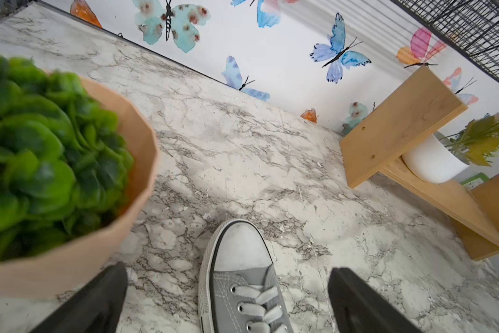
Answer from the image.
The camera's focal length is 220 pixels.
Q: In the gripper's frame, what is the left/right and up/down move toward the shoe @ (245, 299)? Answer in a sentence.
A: In its own frame, the gripper should go toward the shoe @ (245, 299) by 1.8 cm to the right and 13.1 cm down.
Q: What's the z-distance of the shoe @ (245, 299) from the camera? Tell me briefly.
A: The shoe @ (245, 299) lies at roughly 21.7 cm from the camera.
